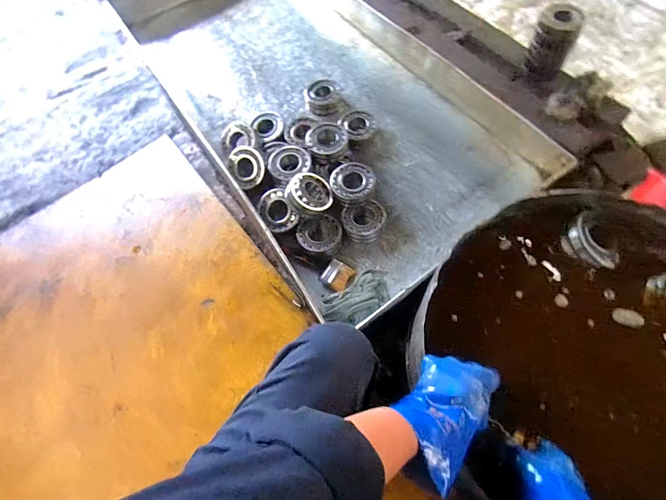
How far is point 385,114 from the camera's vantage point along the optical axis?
104.1 centimetres

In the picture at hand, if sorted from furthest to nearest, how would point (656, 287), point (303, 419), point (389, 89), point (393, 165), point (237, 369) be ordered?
point (389, 89), point (393, 165), point (237, 369), point (656, 287), point (303, 419)

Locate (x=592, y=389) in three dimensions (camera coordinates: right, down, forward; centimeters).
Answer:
(40.7, 21.9, 52.0)

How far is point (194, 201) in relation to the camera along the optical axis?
1.08 meters

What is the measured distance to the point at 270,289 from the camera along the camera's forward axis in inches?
37.07

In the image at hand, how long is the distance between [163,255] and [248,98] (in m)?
0.57

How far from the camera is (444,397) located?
0.44 meters

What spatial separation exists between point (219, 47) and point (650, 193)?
1331mm

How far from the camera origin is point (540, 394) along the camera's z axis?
514mm

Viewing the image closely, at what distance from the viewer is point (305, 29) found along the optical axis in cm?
120.6

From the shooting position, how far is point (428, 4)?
122.0 centimetres

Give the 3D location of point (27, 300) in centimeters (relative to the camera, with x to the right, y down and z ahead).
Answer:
(-91.4, 15.2, 99.1)

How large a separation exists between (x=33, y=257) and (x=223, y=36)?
983 millimetres

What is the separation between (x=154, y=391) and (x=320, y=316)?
52.6 centimetres

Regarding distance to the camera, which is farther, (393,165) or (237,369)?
(393,165)

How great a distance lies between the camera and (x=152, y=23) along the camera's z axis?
3.981 ft

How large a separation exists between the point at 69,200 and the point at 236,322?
747 mm

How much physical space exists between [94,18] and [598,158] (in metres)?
2.08

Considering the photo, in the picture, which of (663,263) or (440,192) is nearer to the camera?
(663,263)

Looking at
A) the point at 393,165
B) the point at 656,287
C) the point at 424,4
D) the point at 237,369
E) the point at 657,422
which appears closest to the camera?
the point at 657,422

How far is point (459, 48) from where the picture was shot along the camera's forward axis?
115.5cm

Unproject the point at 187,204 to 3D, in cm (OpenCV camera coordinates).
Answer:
(-47.4, -15.0, 108.1)

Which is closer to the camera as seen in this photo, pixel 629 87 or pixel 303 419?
pixel 303 419
